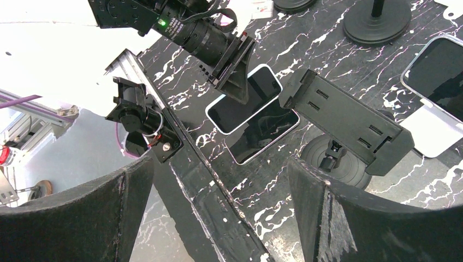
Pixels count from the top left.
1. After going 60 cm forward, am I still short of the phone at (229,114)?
no
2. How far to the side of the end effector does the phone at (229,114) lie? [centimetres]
The left-right offset of the phone at (229,114) with respect to the end effector is 0.5 cm right.
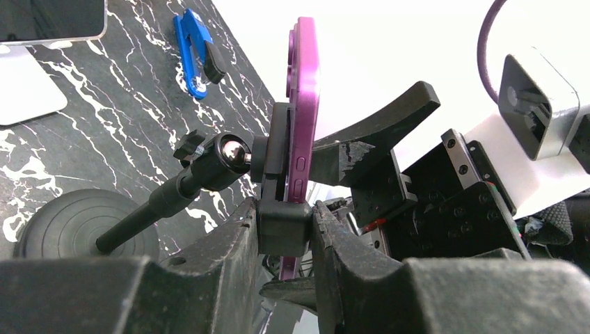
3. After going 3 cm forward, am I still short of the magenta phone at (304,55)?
no
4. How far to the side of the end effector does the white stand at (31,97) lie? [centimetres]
The left-right offset of the white stand at (31,97) with respect to the end effector is 23.4 cm left.
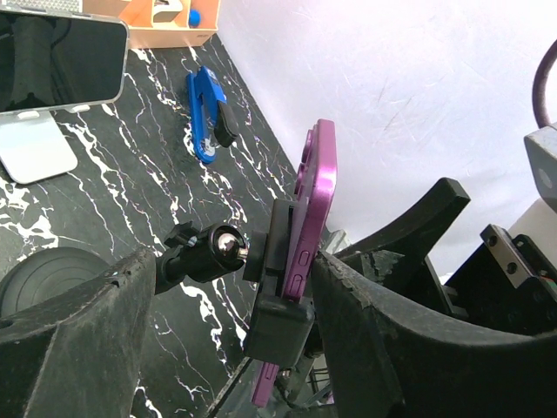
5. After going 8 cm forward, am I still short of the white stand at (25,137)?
yes
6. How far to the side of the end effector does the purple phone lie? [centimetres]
The left-right offset of the purple phone with respect to the end effector is 2.4 cm right.
